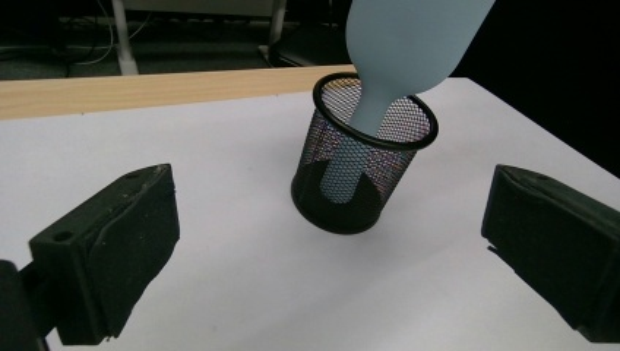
Range to pixel <141, 125>? Give it in millimetres.
Around 296mm
Tell me if pixel <429, 24> is nearer to the camera than 290mm.
Yes
Does pixel <448, 98> sit beyond the 300mm mark from the camera?
Yes
